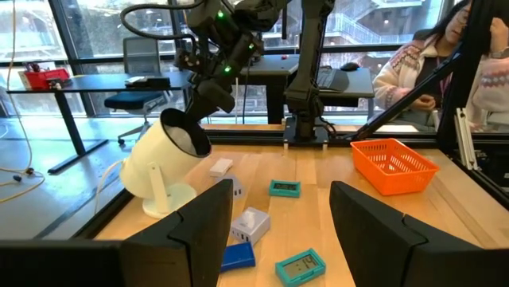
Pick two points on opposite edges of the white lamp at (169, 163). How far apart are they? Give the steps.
Actual size ≈ 16.3 cm
Edge pixels: (142, 198), (200, 127)
Size in pixels = √((200 − 142)² + (198 − 127)²) = 92 px
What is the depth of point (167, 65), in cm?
331.5
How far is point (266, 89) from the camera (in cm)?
110.9
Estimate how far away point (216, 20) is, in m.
0.40
